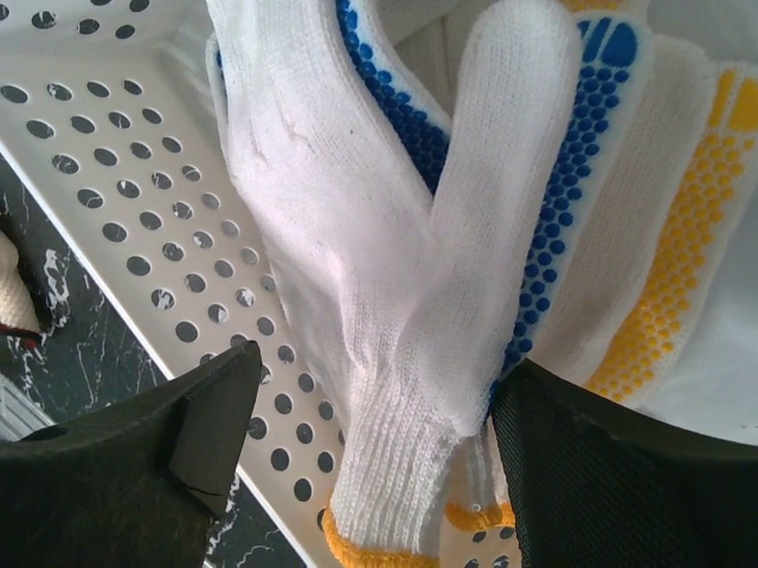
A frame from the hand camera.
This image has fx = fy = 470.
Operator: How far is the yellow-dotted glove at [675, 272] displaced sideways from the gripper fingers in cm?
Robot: right 9.3 centimeters
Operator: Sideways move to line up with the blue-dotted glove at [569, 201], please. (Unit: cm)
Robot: right 4.4 centimeters
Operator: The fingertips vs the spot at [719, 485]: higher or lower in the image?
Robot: higher
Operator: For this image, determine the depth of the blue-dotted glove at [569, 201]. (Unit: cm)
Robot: 10.2 centimeters
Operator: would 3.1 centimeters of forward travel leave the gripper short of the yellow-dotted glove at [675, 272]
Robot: no
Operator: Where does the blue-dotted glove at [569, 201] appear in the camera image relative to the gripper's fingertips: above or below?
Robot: above
